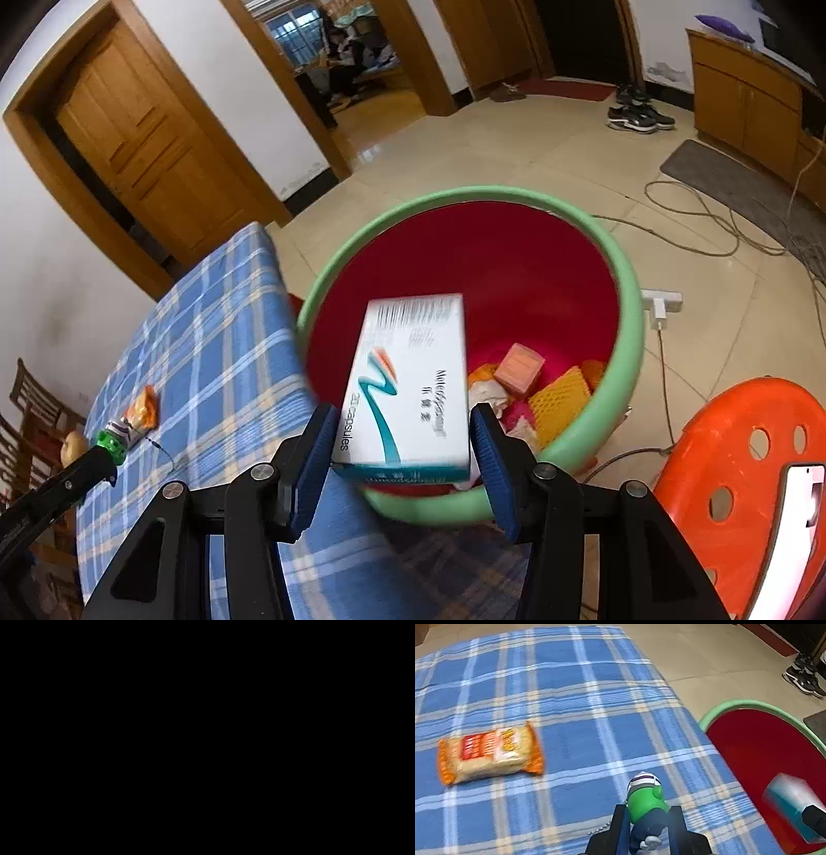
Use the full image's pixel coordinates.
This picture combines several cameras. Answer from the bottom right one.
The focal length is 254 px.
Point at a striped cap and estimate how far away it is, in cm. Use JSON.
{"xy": [644, 780], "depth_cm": 13.7}
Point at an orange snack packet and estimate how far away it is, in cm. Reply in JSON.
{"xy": [489, 755], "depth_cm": 17.1}
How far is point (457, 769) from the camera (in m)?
0.160
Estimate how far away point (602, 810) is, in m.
0.190
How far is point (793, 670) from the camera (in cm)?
159.4
